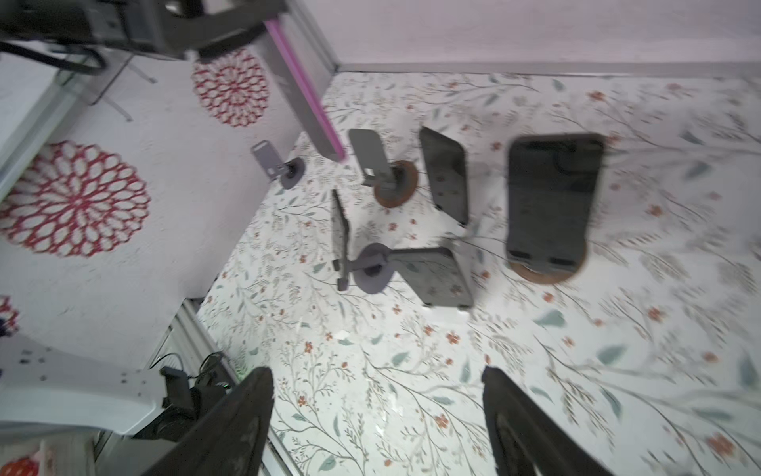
Does the brown round stand at pixel 394,197 lie to the left of the claw here? Reply YES or NO.
NO
Left or right: which way does the black phone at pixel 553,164 travel to reach the brown round stand at pixel 394,197 in this shot?
left
With respect to the camera, is the brown round stand at pixel 394,197 moved farther or closer when it's brought to the black phone?
closer
